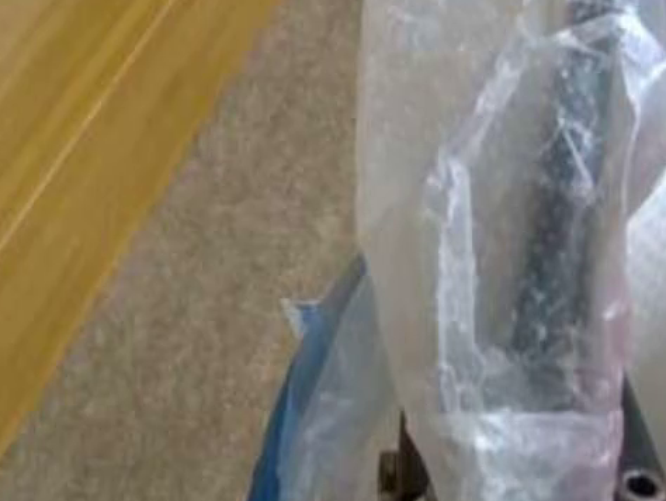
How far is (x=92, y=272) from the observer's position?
45.2cm

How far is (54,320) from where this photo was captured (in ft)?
1.418

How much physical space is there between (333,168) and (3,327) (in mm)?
220

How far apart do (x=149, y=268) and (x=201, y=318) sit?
0.046m

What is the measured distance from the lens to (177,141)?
0.499 metres

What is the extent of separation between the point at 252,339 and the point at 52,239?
0.392 ft

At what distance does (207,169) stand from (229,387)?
128 millimetres

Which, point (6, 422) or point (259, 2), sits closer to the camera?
point (6, 422)

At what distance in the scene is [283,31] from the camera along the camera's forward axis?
0.562 meters

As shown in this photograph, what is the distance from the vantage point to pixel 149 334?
1.488 ft

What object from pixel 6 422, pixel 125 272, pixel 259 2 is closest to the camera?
pixel 6 422

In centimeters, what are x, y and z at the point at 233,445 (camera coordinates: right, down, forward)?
(-5.8, 8.7, 42.2)

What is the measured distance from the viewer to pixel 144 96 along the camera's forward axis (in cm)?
45.9

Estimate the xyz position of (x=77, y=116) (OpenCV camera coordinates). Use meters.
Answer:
(-0.137, -0.054, 0.410)

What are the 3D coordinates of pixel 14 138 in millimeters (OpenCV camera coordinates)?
(-167, -43, 402)

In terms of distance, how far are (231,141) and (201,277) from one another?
8.7 cm

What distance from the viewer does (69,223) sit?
0.425 m

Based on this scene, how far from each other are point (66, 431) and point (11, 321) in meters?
0.059

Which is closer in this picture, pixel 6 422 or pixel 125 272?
pixel 6 422

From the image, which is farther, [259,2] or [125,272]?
[259,2]

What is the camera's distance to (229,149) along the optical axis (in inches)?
20.24

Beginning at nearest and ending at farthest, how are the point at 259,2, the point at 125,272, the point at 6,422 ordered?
the point at 6,422 < the point at 125,272 < the point at 259,2

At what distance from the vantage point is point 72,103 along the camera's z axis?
41.4 centimetres
